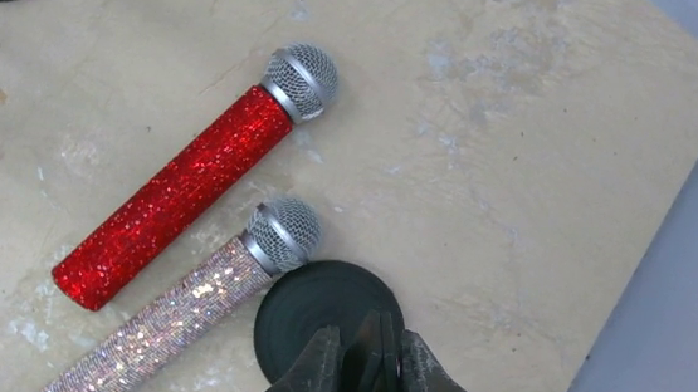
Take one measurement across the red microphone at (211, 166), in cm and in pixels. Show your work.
Physical size ~ 22.7 cm
Opposite edges: (76, 299), (326, 55)
Apparent size = sqrt((326 - 76)**2 + (299 - 55)**2) = 349 px
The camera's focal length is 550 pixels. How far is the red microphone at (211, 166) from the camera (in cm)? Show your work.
Distance = focal length * physical size / apparent size = 550 * 22.7 / 349 = 35.8 cm
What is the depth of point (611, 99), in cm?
44.9
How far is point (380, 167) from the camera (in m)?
0.41
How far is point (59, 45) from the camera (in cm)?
37.1
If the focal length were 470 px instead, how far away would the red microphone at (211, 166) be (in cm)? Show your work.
Distance = focal length * physical size / apparent size = 470 * 22.7 / 349 = 30.6 cm
